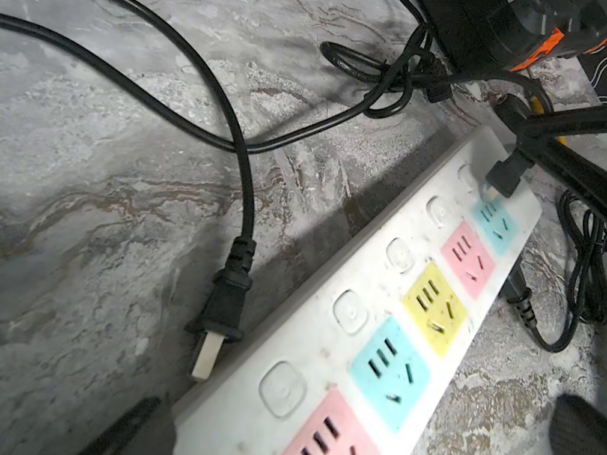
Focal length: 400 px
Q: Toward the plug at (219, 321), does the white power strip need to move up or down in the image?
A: Up.
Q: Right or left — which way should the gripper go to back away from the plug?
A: Right.
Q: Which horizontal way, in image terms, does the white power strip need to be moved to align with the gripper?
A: Right.
